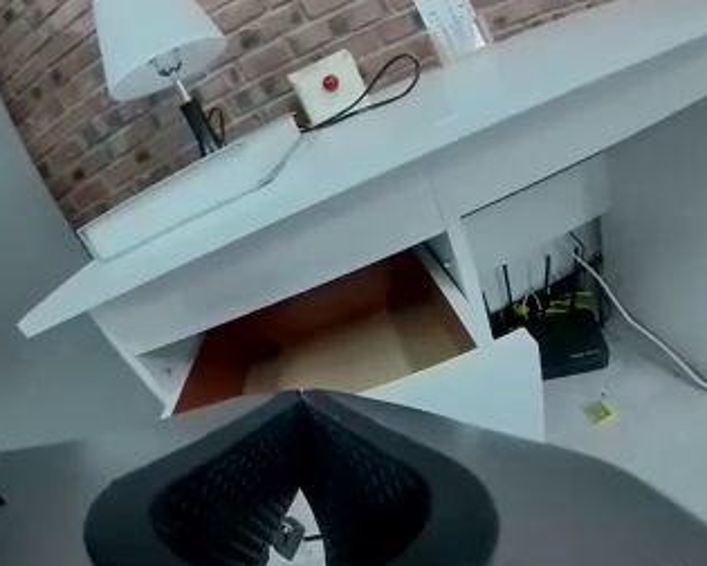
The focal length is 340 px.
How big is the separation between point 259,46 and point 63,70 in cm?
48.3

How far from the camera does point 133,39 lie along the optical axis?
1.081 ft

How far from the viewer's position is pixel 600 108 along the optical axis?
0.699ft

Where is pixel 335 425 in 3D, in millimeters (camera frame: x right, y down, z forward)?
(-4, 40, 95)

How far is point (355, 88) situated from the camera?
53.2 cm

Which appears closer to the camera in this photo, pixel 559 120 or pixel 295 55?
pixel 559 120

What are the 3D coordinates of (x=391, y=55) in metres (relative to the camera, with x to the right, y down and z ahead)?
(0.095, -0.489, 0.638)

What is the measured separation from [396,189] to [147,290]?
206 mm

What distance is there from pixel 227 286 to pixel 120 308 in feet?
0.333

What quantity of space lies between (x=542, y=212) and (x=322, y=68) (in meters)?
0.551

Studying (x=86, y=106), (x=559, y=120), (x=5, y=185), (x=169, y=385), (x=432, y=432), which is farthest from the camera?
(x=86, y=106)

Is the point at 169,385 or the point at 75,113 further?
the point at 75,113

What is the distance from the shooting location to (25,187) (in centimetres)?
52.7

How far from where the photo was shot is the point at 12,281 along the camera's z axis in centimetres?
46.3

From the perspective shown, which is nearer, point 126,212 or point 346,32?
point 126,212

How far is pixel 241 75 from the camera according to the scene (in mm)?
611

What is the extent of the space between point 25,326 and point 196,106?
1.380 feet

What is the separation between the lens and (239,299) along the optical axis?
256mm

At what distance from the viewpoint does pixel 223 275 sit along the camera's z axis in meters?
0.242

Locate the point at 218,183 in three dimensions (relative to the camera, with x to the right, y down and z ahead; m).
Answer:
(-0.091, -0.067, 0.212)

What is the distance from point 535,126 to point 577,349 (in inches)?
28.30

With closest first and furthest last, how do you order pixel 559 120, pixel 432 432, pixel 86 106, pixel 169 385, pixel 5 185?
pixel 432 432 < pixel 559 120 < pixel 169 385 < pixel 5 185 < pixel 86 106

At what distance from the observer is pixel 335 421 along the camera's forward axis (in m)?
0.095
